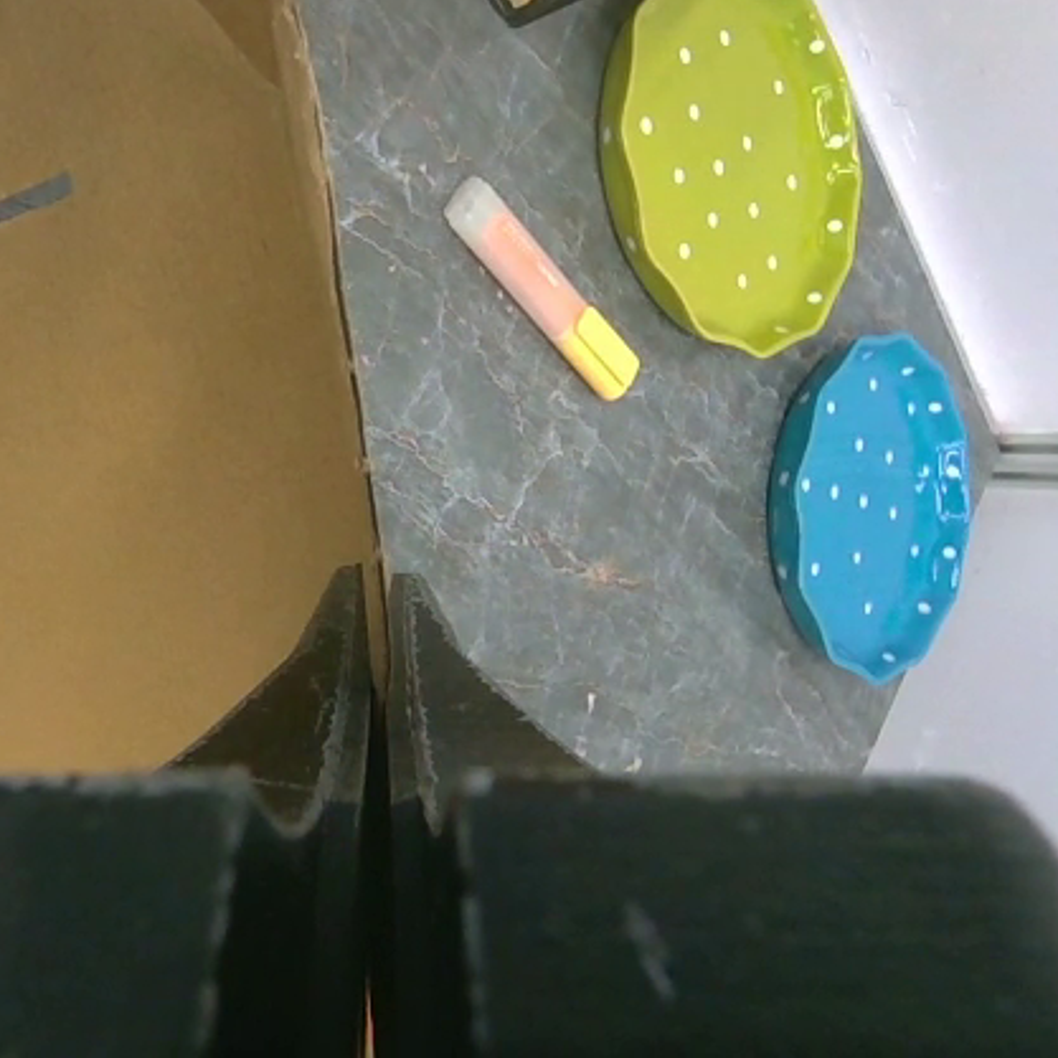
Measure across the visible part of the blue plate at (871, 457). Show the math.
Actual size ≈ 19.0 cm
Opposite edges: (870, 338), (870, 678)
Size in pixels = 678 - 338 = 340 px
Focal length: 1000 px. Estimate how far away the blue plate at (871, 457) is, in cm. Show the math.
Distance from the camera = focal length · actual size / size in pixels = 1000 · 19.0 / 340 = 55.9 cm
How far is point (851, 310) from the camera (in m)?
0.573
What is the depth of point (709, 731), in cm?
49.6
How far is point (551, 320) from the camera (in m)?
0.407
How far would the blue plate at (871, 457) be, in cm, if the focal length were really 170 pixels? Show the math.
Distance from the camera = focal length · actual size / size in pixels = 170 · 19.0 / 340 = 9.5 cm
